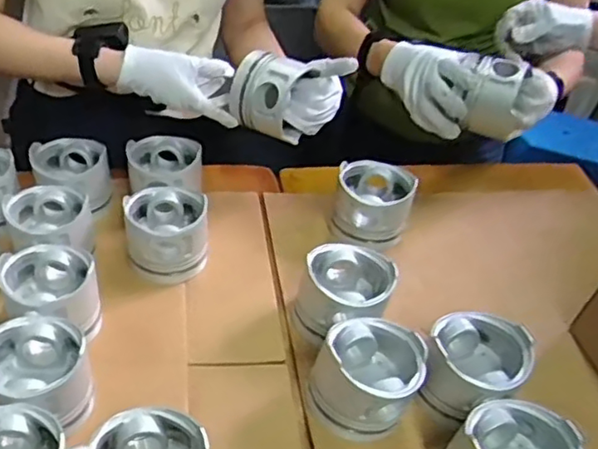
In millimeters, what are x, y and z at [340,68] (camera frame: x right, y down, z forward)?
(52, -206, 871)

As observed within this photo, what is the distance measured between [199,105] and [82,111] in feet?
0.704

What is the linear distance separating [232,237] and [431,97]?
0.334m

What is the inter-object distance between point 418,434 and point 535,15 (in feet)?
1.967

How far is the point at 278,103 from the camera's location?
0.835m

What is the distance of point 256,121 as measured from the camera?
852 mm

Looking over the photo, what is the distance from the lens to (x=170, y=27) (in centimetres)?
86.6

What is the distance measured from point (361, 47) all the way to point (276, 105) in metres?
0.272

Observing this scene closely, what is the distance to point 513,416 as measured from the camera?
63.5cm

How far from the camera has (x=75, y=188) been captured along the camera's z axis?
0.785m

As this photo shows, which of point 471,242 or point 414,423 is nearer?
point 414,423

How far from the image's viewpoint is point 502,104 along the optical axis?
0.888m

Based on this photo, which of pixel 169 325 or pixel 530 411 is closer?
pixel 530 411

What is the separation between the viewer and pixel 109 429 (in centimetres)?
52.3

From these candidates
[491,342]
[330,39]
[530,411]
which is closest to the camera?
[530,411]

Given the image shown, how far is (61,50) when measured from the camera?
79.3 cm

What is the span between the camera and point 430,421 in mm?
680

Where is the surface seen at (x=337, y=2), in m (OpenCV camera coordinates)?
(0.060, -0.367, 1.095)

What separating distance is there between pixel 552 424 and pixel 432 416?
120 millimetres

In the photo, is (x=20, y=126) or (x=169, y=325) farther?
(x=20, y=126)

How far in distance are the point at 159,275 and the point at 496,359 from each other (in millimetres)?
409

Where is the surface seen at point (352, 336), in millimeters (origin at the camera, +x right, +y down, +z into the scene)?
(55, 117, 655)

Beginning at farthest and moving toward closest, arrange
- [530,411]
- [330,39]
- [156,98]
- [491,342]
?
[330,39] → [156,98] → [491,342] → [530,411]
